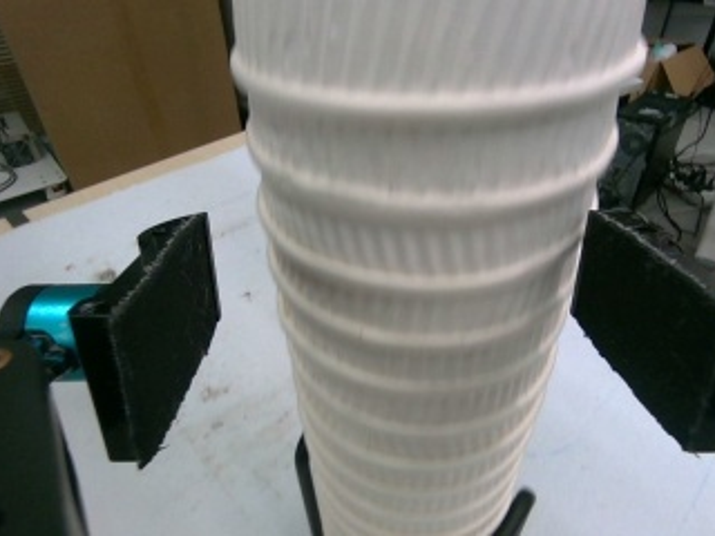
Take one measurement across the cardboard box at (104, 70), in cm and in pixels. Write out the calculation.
Actual size ≈ 75.1 cm
Edges: (31, 96), (223, 28)
Size in the image = √((223 − 31)² + (96 − 28)²) = 204 px
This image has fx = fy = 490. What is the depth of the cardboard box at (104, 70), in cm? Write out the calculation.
Depth = focal length × actual size ÷ size in the image = 490 × 75.1 ÷ 204 = 180.4 cm
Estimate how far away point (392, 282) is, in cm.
8.2
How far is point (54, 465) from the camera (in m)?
0.050
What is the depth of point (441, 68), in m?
0.068
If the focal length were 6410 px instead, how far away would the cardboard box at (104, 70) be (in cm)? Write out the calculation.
Depth = focal length × actual size ÷ size in the image = 6410 × 75.1 ÷ 204 = 2359.8 cm
